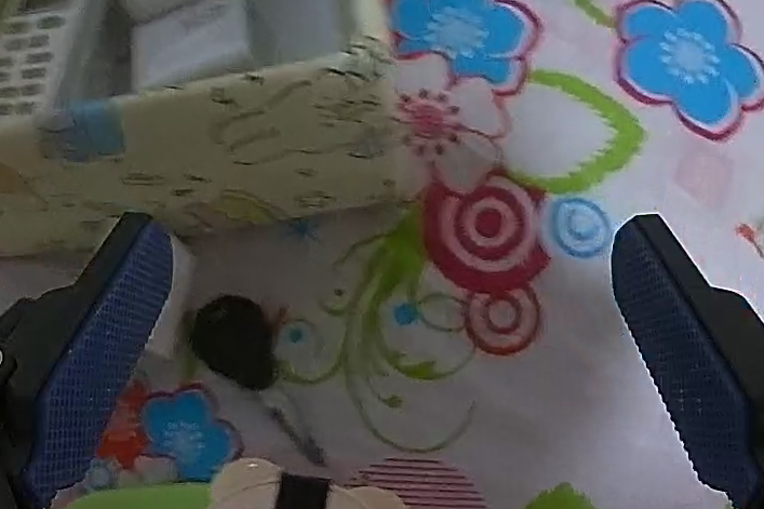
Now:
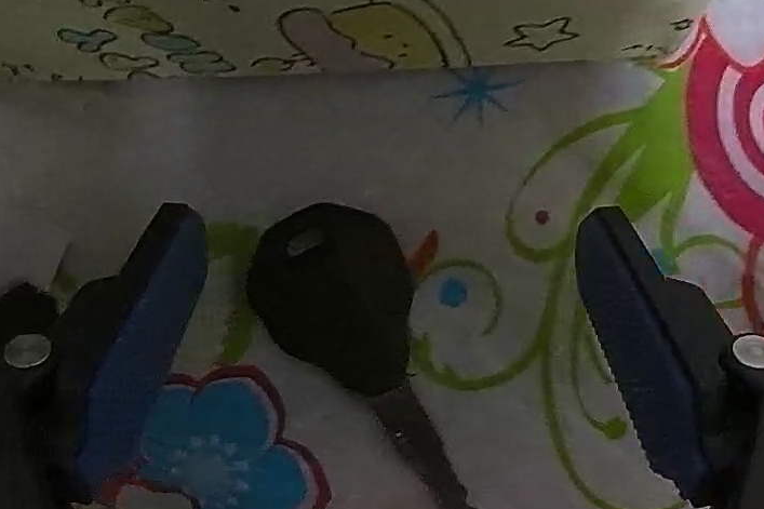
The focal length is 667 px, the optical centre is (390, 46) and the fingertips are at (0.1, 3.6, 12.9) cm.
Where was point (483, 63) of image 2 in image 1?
[294, 216]
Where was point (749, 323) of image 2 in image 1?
[466, 340]
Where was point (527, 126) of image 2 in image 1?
[329, 246]
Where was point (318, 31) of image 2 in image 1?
[206, 211]
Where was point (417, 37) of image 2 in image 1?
[253, 209]
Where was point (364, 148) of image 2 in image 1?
[243, 265]
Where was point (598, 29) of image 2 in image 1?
[341, 193]
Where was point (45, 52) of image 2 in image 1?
[74, 233]
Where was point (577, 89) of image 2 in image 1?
[358, 222]
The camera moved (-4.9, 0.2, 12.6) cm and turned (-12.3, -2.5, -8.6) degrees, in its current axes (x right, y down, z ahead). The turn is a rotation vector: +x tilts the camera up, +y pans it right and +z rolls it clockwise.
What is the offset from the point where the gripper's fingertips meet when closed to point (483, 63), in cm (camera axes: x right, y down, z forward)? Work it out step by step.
Match in image 1: (294, 216)
Lens distortion: small
Corrected for the turn = (294, 216) rotated by (12.3, 2.5, 8.6) degrees = (313, 56)
Shift in x = 313 - 483 = -170 px
Pixels from centre = 313 - 390 = -77 px
Depth = (focal length * move right - pixels from centre * move ahead) / shift = (667 * (-4.9) - (-77) * 12.6) / (-170) = (-3268.3 - (-970.2)) / (-170) = -2298.1 / (-170) = 13.5 cm
Right of the camera = (x - centre x) * depth / focal length = (483 - 390) * 13.5 / 667 = 1.9 cm
Down from the camera = (y - centre y) * depth / focal length = (63 - 46) * 13.5 / 667 = 0.3 cm
From the fingertips = (right, down, depth) - fingertips = (1.9, 0.3, 13.5) - (0.1, 3.6, 12.9) = (1.8, -3.3, 0.6) cm
Between the fingers? no
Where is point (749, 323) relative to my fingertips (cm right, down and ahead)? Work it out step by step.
Match in image 1: (466, 340)
Lens distortion: too large to triangulate
Estimated depth: about 11.8 cm
Right of the camera: about 7.6 cm
Down from the camera: about 5.9 cm
From the fingertips = (right, down, depth) - fingertips = (7.6, 5.9, 11.8) - (0.1, 3.6, 12.9) = (7.5, 2.3, -1.1) cm
Between the fingers? no
